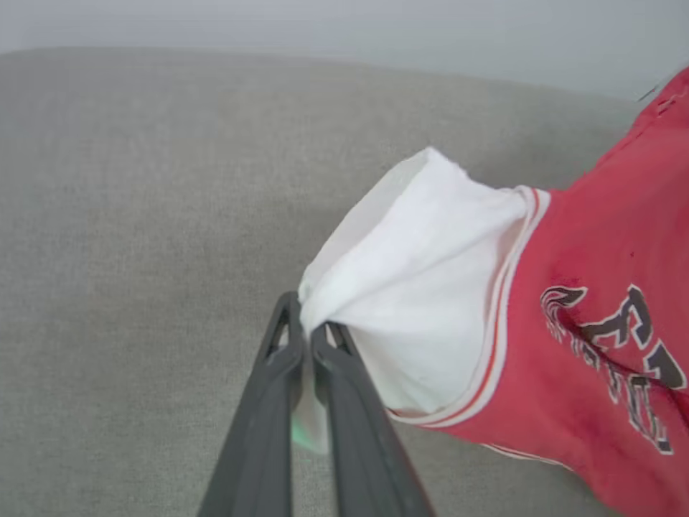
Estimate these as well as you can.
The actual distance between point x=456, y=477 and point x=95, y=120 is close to 0.392 m.
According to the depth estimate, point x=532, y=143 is 0.371 m from the camera.
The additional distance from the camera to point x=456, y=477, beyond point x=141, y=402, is 0.041 m.
